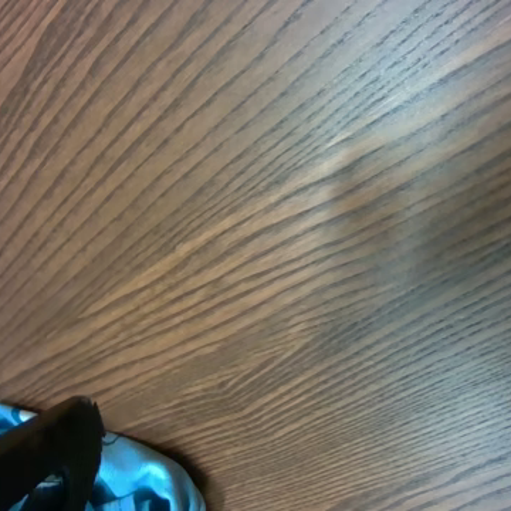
**In gripper terms, how much left/right and up/down until the tool tip points at the fabric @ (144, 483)? (Unit: cm) Roughly is fine.**
Left by 10 centimetres / down by 17 centimetres

**How far is the fabric in front of your fingers, counting only the gripper's forward direction? (Unit: cm) Roughly is fine.**
12 centimetres

